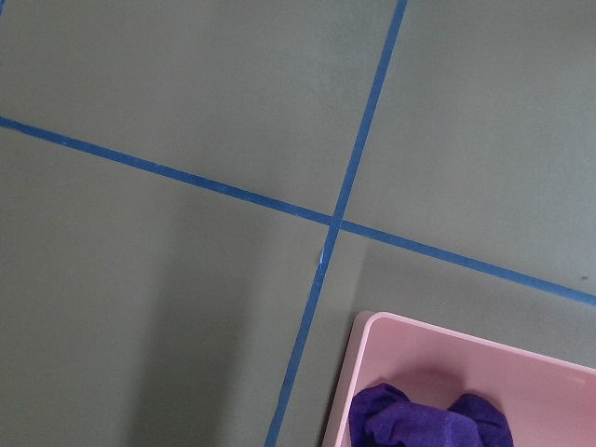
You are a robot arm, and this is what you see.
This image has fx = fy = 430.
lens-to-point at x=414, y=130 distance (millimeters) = 446
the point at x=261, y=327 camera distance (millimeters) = 424
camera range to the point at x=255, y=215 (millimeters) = 434
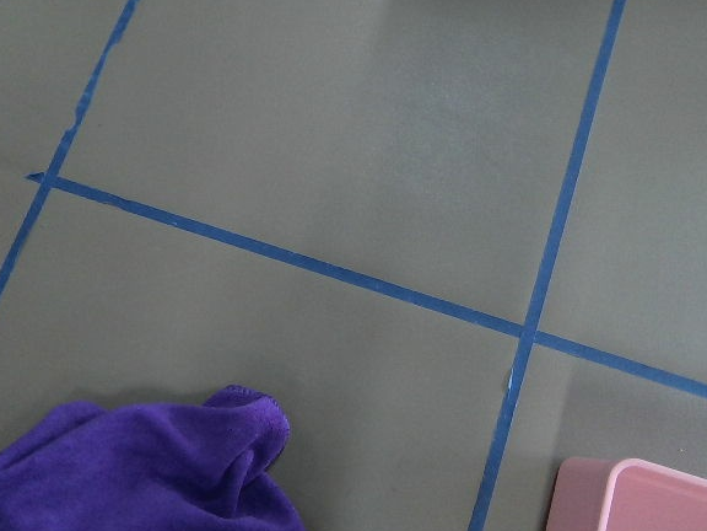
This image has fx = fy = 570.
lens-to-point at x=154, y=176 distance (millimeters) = 457
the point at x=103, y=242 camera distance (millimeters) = 445
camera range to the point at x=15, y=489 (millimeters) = 354
